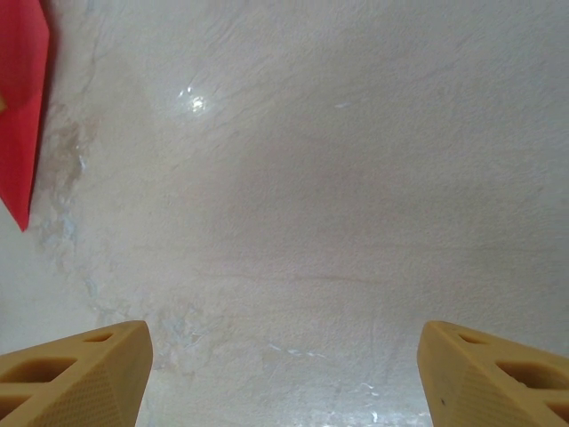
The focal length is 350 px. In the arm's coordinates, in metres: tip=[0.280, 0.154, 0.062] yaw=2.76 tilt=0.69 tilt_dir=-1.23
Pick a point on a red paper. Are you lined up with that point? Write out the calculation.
Red paper: at (24, 35)
Where the gripper would land, going straight down: (347, 301)
Offset right in the image ≈ -0.229 m
Offset up in the image ≈ 0.161 m
Image right, in the arm's axes = (cos(yaw), sin(yaw)) = (cos(2.76), sin(2.76)) = (-0.928, 0.372)
Image up, in the arm's axes = (-sin(yaw), cos(yaw)) = (-0.372, -0.928)
Move = offset right * image right + offset up * image up = -0.229 * (-0.928, 0.372) + 0.161 * (-0.372, -0.928) = (0.153, -0.235) m
Target = tip + move = (0.280, 0.154) + (0.153, -0.235) = (0.433, -0.081) m
Distance to move = sqrt(0.153^2 + (-0.235)^2) = 0.280 m
Lined up (within 0.02 m)? 0.280 >= 0.02, so no
